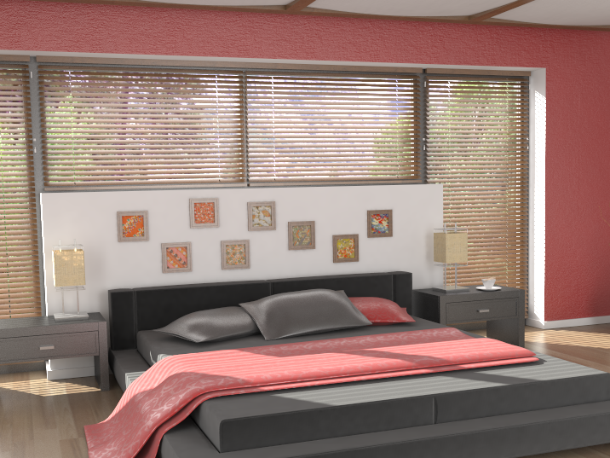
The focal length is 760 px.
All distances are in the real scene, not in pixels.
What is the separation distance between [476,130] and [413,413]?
3.63 meters

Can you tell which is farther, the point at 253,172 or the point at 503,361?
the point at 253,172

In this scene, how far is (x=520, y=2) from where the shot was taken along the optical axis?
5091 millimetres

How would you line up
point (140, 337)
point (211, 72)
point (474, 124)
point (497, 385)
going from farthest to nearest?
point (474, 124), point (211, 72), point (140, 337), point (497, 385)

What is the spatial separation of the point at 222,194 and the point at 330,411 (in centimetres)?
247

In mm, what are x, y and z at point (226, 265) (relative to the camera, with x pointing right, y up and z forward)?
(-542, -252, 5165)

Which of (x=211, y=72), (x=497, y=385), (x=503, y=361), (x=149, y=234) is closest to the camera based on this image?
(x=497, y=385)

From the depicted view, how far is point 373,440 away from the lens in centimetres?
294

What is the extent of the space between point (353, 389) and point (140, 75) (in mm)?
2935

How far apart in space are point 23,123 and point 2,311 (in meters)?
1.26

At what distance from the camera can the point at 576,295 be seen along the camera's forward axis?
20.9ft

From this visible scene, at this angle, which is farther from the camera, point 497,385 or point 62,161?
point 62,161

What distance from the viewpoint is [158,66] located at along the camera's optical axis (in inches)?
207

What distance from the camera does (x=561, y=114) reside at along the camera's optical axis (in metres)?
6.24

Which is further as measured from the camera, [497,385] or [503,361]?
[503,361]

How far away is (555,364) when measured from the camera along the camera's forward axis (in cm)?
365

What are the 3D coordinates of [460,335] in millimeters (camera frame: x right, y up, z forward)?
(873, -600, 4273)

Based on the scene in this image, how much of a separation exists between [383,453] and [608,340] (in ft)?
11.4

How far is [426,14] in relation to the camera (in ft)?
17.4

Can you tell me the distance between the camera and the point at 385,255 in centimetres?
561

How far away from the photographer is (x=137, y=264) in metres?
4.95

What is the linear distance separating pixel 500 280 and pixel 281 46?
2651mm

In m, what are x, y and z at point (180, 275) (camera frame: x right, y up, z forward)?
(-0.84, -0.31, 5.06)
